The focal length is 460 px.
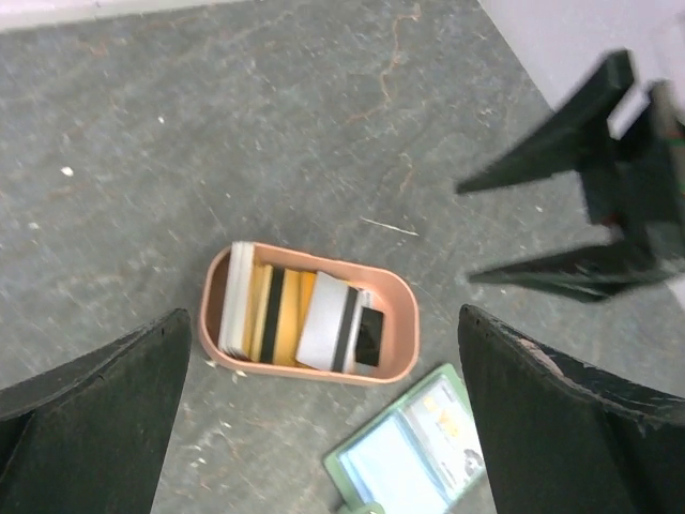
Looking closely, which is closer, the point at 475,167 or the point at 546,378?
the point at 546,378

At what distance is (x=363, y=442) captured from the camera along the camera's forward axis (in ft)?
1.309

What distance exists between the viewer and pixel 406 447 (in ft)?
1.353

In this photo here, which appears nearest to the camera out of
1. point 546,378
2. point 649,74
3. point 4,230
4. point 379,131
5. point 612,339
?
point 546,378

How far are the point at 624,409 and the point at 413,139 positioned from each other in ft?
1.696

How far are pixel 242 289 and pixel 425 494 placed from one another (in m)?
0.241

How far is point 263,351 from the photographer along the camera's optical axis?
381 millimetres

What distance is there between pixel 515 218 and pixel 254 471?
41.9 centimetres

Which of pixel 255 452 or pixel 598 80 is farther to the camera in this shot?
pixel 255 452

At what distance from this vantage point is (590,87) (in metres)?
0.233

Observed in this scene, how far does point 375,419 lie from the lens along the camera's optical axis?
0.416m

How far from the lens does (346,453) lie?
39.1 centimetres

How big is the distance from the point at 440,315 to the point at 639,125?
0.930ft

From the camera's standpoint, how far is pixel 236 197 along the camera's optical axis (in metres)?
0.439

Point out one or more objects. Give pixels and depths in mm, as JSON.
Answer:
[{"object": "cards", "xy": [295, 316], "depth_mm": 402}]

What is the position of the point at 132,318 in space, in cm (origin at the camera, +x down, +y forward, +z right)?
(5.0, 36.6, -16.9)

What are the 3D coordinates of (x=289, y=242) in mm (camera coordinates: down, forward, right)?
(-14, 445, -51)

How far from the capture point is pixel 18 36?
406 millimetres
